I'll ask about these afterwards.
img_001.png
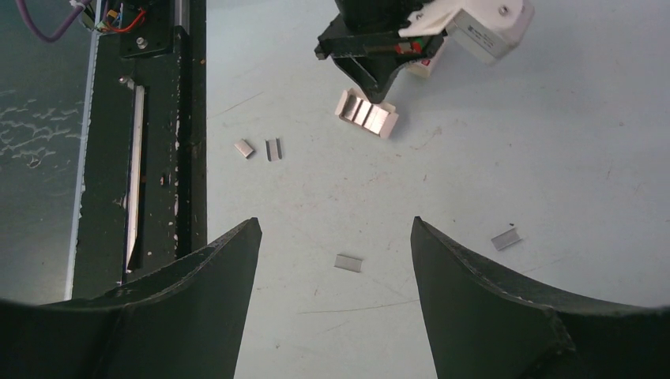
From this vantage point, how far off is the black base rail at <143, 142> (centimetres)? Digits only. 41.4
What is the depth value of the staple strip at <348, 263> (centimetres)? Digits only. 34.8
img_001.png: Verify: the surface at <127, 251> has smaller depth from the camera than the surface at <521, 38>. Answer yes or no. No
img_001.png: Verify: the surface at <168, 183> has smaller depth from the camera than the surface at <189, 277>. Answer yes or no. No
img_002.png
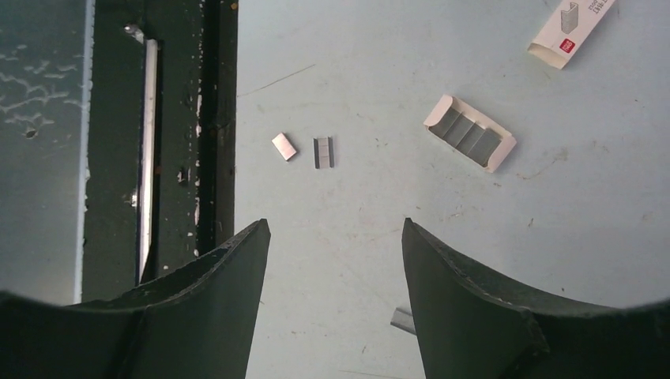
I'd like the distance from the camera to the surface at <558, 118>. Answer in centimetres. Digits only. 25.9
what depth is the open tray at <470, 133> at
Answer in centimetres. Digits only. 26.8
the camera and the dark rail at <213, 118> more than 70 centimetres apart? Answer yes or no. No
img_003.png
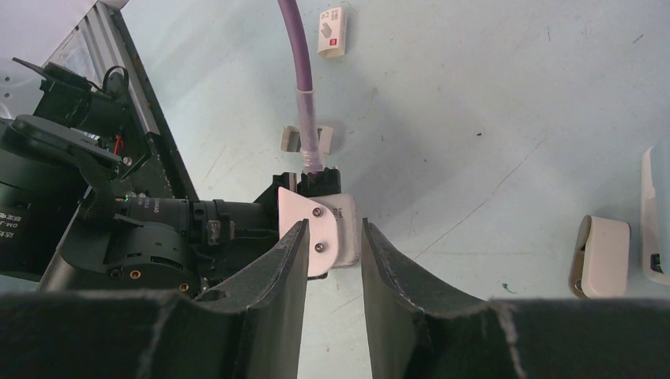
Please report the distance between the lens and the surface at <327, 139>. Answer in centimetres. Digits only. 38.0
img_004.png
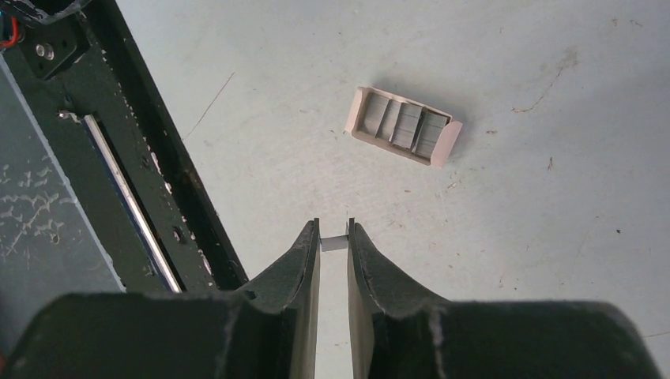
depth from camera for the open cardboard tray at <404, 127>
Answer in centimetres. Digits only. 21.0
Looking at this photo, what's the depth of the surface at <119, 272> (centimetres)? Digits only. 34.9
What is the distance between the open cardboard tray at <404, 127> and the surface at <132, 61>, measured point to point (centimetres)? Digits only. 23.4
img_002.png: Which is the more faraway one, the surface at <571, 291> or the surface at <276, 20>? surface at <276, 20>
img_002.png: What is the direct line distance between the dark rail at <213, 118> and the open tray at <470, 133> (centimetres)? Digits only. 23.2
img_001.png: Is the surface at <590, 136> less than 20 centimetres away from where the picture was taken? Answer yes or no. No
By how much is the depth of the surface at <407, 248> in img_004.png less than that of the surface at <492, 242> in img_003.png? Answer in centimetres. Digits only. 6.6
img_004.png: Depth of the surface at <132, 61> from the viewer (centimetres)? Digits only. 28.0
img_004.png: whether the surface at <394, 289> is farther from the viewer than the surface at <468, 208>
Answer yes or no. No
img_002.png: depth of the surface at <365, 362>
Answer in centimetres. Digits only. 27.4
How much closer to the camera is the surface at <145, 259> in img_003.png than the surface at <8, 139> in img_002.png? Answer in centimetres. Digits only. 18.6
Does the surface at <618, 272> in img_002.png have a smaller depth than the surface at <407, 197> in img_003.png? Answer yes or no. Yes
